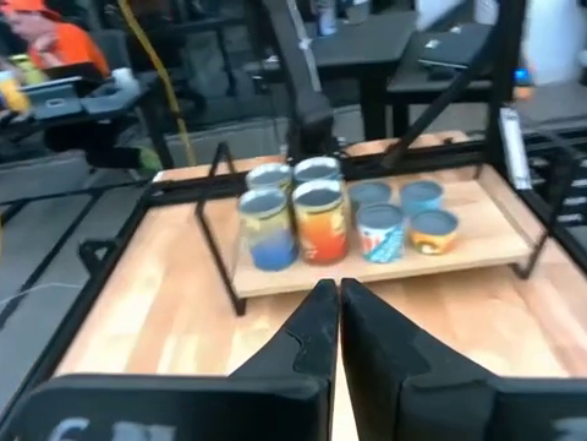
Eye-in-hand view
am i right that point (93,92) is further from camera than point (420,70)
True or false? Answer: true
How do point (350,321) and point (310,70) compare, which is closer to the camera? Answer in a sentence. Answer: Of point (350,321) and point (310,70), nearest the camera position is point (350,321).
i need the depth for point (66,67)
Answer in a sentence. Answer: Seen from the camera, point (66,67) lies at a depth of 2.0 m.
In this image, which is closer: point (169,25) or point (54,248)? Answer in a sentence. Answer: Between point (169,25) and point (54,248), the lens is nearest to point (54,248).
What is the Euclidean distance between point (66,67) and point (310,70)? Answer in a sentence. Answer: Between point (66,67) and point (310,70), the distance is 1.8 m.
